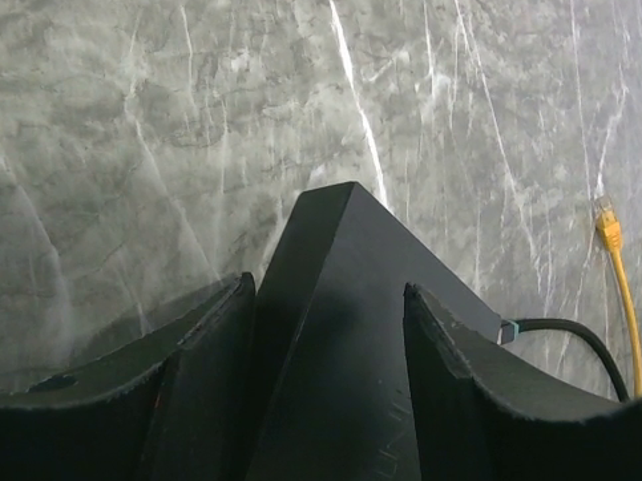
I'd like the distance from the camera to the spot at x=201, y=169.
15.0 centimeters, roughly.

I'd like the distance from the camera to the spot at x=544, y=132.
32.3 centimeters, roughly.

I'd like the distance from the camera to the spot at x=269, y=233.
16.5 centimeters, roughly.

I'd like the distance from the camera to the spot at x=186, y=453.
9.2 centimeters, roughly.

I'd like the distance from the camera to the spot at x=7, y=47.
11.8 centimeters, roughly.

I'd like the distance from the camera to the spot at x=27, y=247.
11.8 centimeters, roughly.

